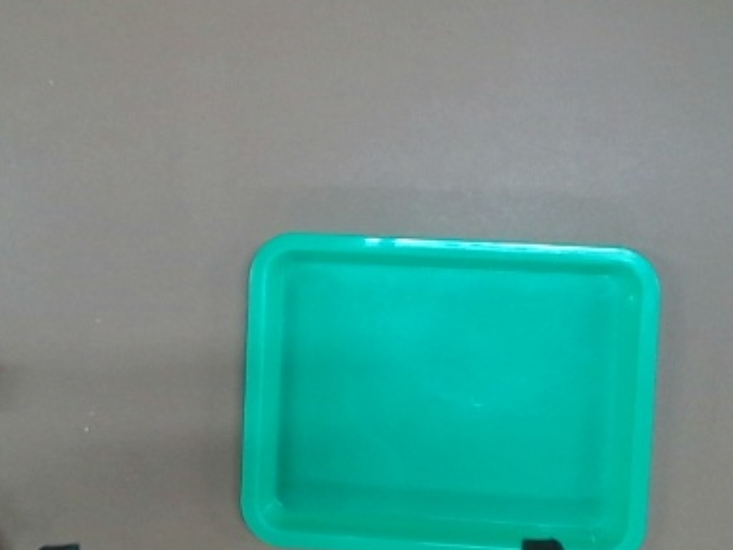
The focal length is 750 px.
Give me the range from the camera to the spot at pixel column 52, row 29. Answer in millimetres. Roughly 645 mm.
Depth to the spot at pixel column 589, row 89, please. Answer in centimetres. Roughly 62.2 cm.
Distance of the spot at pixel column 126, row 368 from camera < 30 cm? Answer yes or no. No.
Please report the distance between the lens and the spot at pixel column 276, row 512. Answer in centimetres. Roughly 63.0 cm.
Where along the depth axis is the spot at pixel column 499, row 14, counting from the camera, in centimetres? Roughly 62.4 cm.
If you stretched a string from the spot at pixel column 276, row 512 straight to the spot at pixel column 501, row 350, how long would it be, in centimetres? Roughly 23.6 cm.
